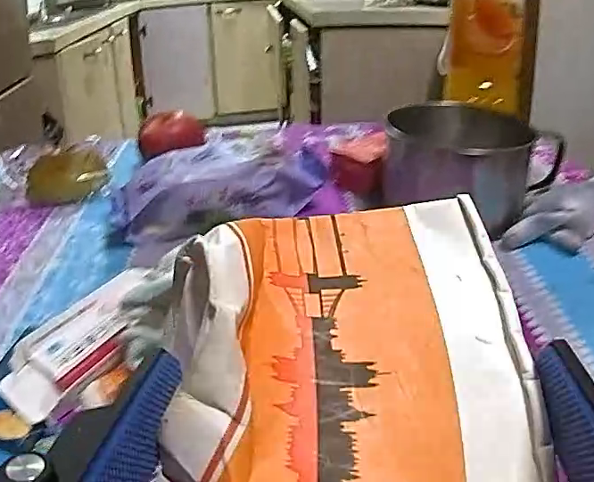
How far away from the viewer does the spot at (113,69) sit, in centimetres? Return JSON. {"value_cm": 213.8}
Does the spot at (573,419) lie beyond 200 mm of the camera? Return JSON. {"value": false}
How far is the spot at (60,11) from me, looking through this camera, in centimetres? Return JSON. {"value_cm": 258.6}
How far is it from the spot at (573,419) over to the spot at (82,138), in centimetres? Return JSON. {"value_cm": 187.1}
